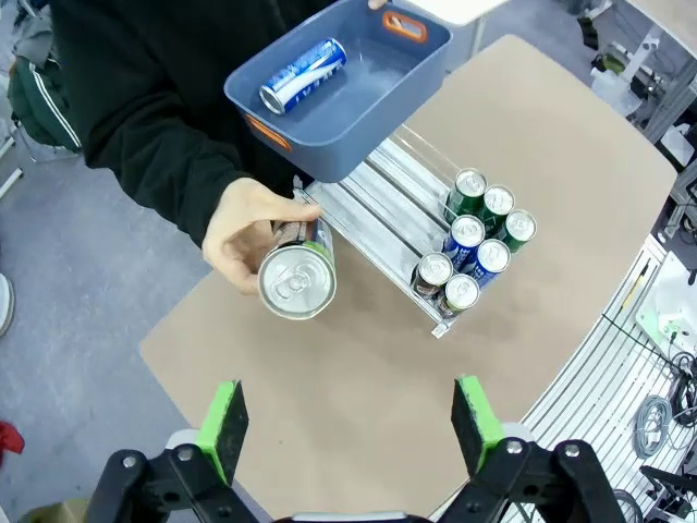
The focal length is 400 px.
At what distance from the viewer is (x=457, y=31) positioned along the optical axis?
6.799ft

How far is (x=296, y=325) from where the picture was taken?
0.69 m

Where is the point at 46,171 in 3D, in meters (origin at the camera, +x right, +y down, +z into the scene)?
(-1.936, -0.588, 1.905)

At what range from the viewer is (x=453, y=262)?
25.02 inches

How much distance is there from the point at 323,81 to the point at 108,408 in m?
1.70

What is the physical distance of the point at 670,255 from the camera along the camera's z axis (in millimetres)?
804

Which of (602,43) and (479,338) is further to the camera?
(602,43)

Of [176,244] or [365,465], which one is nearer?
[365,465]

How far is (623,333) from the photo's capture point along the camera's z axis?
0.77 metres

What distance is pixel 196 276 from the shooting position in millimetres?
1662

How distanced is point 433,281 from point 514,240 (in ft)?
0.48

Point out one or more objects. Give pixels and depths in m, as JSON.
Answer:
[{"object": "blue-and-white can", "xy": [304, 74], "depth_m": 0.501}, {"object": "bin", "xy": [359, 136], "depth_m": 0.435}, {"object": "offered can", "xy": [296, 280], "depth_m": 0.260}]

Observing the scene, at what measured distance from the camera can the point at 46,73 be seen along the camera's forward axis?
52.07 inches

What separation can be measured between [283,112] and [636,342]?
3.013 feet

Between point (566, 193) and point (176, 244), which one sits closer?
point (566, 193)

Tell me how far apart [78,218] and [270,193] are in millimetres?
2031

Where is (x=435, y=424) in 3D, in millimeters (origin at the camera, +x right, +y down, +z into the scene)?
(145, 276, 626)

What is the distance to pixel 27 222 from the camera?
5.890 feet
